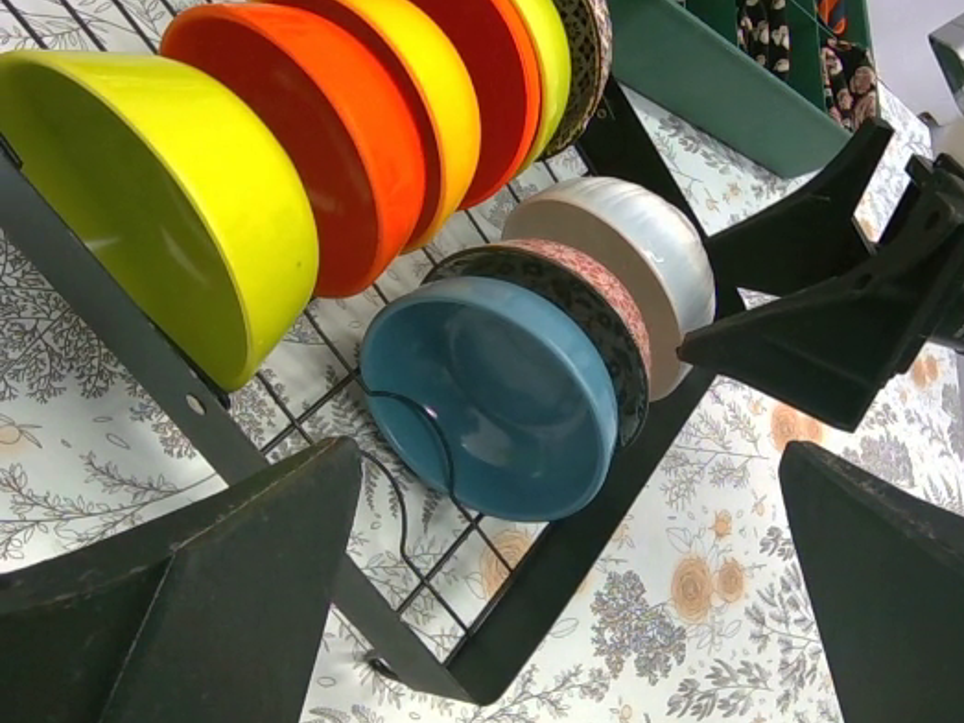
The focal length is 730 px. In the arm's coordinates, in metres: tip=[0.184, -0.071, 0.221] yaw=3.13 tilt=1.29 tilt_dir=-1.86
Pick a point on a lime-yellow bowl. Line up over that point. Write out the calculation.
Lime-yellow bowl: at (177, 139)
Spot straight below the gripper: (228, 522)
Gap right in the picture ≈ -0.066 m
Gap up in the picture ≈ 0.089 m
Picture right, in the arm's axes = (cos(yaw), sin(yaw)) = (cos(3.13), sin(3.13)) = (-1.000, 0.012)
Picture up, in the arm's axes = (-sin(yaw), cos(yaw)) = (-0.012, -1.000)
Move = gap right × picture right + gap up × picture up = -0.066 × (-1.000, 0.012) + 0.089 × (-0.012, -1.000) = (0.065, -0.090) m
New position = tip + move = (0.184, -0.071) + (0.065, -0.090) = (0.249, -0.161) m
Length of the move = √(0.065² + (-0.090)²) = 0.111 m
Lined up before the move (within 0.02 m)? 0.111 ≥ 0.02, so no
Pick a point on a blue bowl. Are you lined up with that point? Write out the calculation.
Blue bowl: at (509, 379)
Spot straight below the gripper: (228, 522)
Gap right in the picture ≈ 0.091 m
Gap up in the picture ≈ 0.066 m
Picture right, in the arm's axes = (cos(yaw), sin(yaw)) = (cos(3.13), sin(3.13)) = (-1.000, 0.012)
Picture up, in the arm's axes = (-sin(yaw), cos(yaw)) = (-0.012, -1.000)
Move = gap right × picture right + gap up × picture up = 0.091 × (-1.000, 0.012) + 0.066 × (-0.012, -1.000) = (-0.092, -0.065) m
New position = tip + move = (0.184, -0.071) + (-0.092, -0.065) = (0.092, -0.136) m
Length of the move = √((-0.092)² + (-0.065)²) = 0.113 m
Lined up (within 0.02 m)? 0.113 ≥ 0.02, so no
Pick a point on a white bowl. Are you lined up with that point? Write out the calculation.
White bowl: at (609, 218)
Spot straight below the gripper: (228, 522)
Gap right in the picture ≈ 0.099 m
Gap up in the picture ≈ 0.127 m
Picture right, in the arm's axes = (cos(yaw), sin(yaw)) = (cos(3.13), sin(3.13)) = (-1.000, 0.012)
Picture up, in the arm's axes = (-sin(yaw), cos(yaw)) = (-0.012, -1.000)
Move = gap right × picture right + gap up × picture up = 0.099 × (-1.000, 0.012) + 0.127 × (-0.012, -1.000) = (-0.101, -0.126) m
New position = tip + move = (0.184, -0.071) + (-0.101, -0.126) = (0.083, -0.197) m
Length of the move = √((-0.101)² + (-0.126)²) = 0.161 m
Lined up (within 0.02 m)? 0.161 ≥ 0.02, so no
